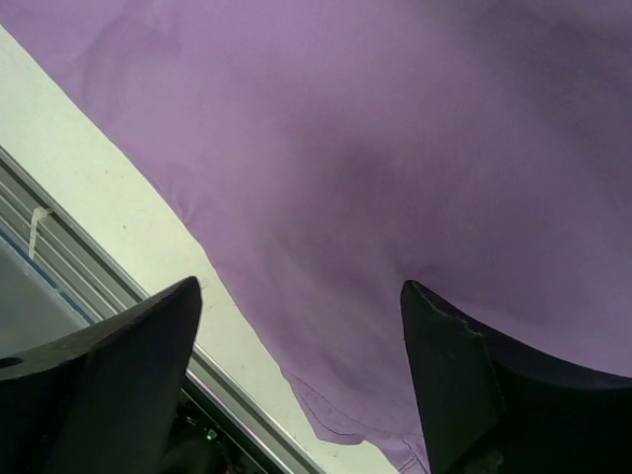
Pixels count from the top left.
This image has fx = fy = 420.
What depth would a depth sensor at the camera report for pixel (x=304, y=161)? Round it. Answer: 16 cm
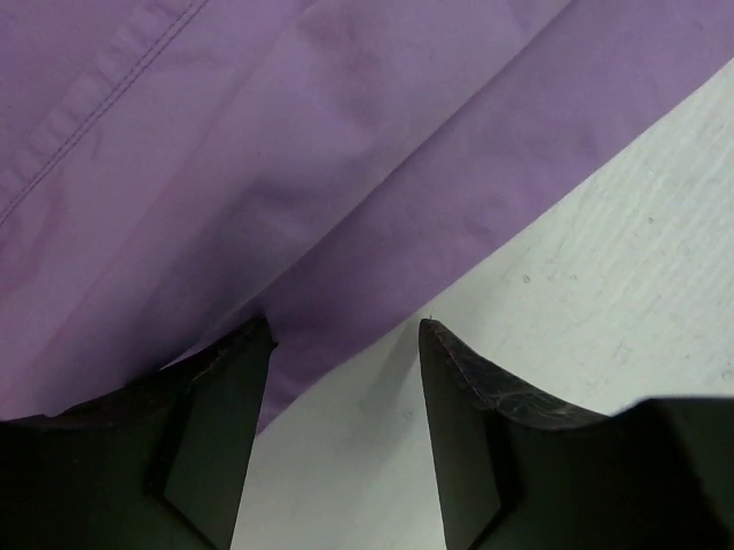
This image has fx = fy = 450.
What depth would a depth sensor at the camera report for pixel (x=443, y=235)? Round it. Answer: 14 cm
